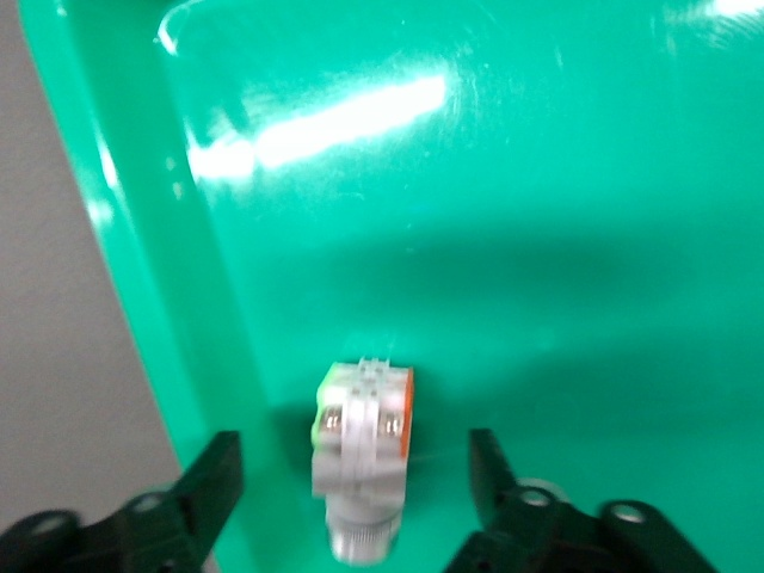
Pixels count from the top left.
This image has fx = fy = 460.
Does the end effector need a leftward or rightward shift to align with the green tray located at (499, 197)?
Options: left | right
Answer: right
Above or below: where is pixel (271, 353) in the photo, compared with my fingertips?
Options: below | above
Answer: above
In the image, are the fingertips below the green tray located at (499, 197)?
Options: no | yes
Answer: yes
